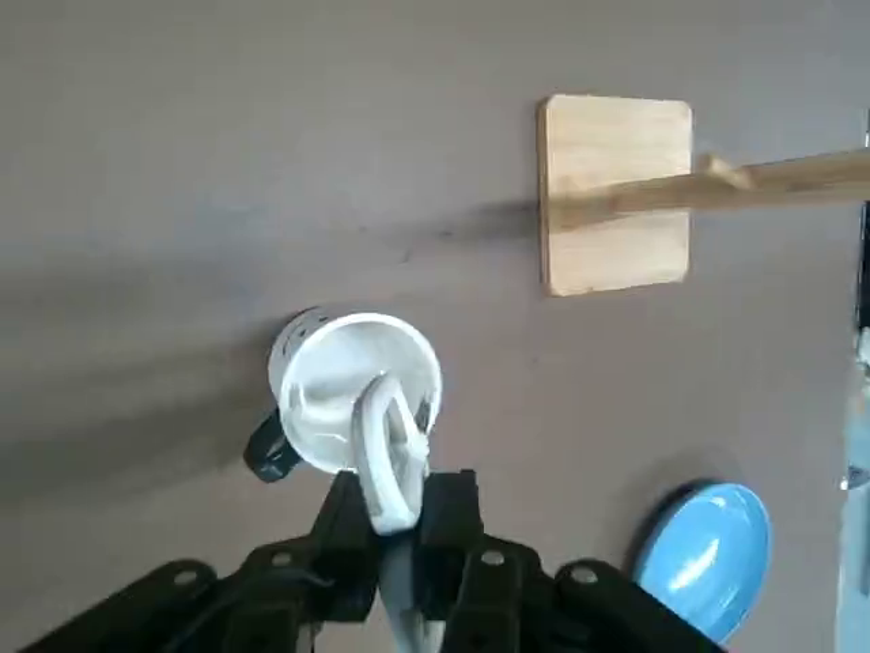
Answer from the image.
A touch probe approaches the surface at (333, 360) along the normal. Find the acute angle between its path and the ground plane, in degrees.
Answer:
80°
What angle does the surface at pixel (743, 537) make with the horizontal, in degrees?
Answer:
15°
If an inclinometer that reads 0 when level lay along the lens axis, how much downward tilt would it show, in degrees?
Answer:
65°
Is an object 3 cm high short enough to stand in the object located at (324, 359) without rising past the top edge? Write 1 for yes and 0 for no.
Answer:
1
